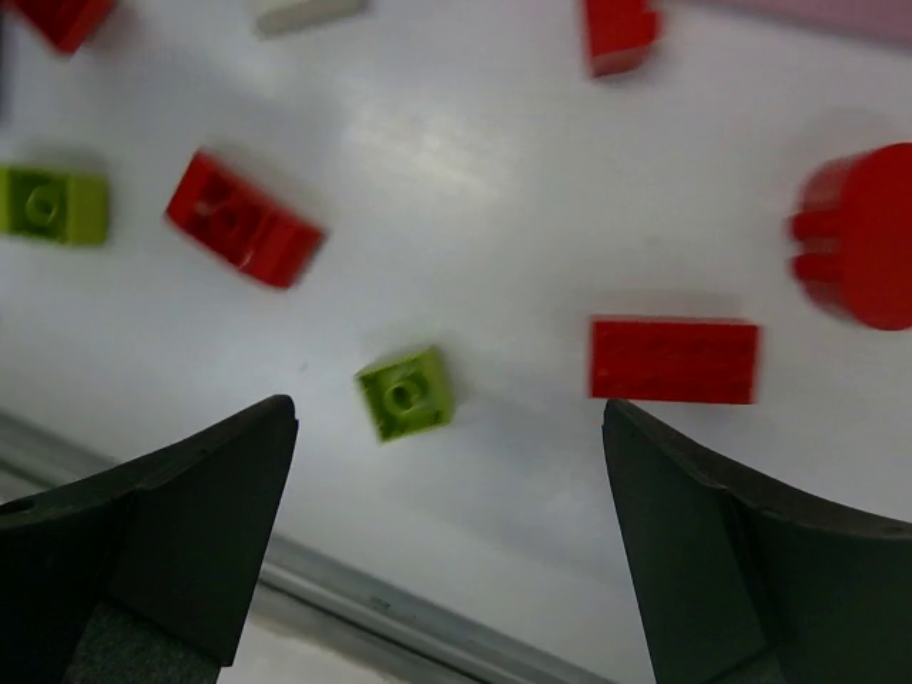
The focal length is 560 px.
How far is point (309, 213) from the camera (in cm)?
24.2
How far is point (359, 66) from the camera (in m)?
0.228
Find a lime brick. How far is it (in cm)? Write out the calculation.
Pixel: (406, 391)
Opposite edges: (369, 407), (448, 382)
Span in pixels = √((448 - 369)² + (407 - 382)²) = 83 px
Real span ≈ 3.4 cm
Distance = focal length · real span / span in pixels = 560 · 3.4 / 83 = 22.9 cm
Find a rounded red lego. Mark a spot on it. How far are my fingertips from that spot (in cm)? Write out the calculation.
Where the fingertips would meet: pixel (446, 409), depth ≈ 14.9 cm
Rounded red lego: pixel (852, 220), depth ≈ 18.6 cm
Ahead = object depth - fingertip depth = 18.6 - 14.9 = 3.7 cm
Right of the fingertips ≈ 13.5 cm
Down from the fingertips ≈ -5.9 cm
Distance = √(ahead² + right² + down²) = √(3.7² + 13.5² + (-5.9)²) = 15.2 cm
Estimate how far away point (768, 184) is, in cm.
21.7
